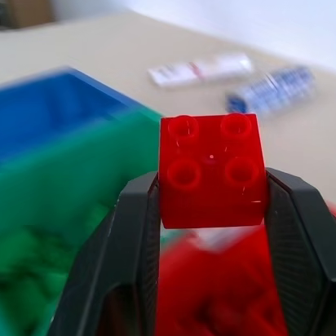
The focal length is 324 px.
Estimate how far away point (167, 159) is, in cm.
9.7
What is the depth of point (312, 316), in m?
0.061
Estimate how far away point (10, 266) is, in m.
0.214
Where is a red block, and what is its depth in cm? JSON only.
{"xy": [212, 170], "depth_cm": 9.3}
